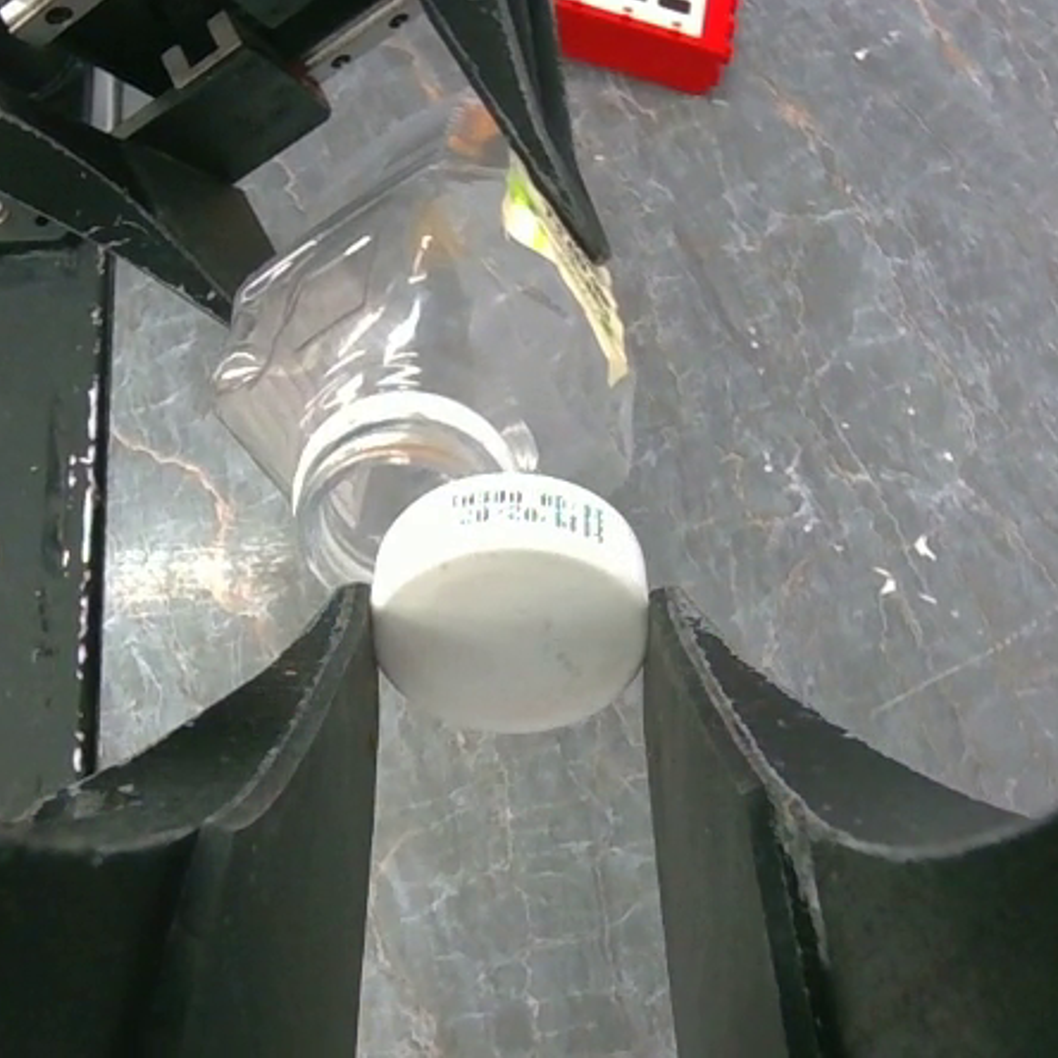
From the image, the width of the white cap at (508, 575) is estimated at 3.6 cm.
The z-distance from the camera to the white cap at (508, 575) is 13.1 cm.
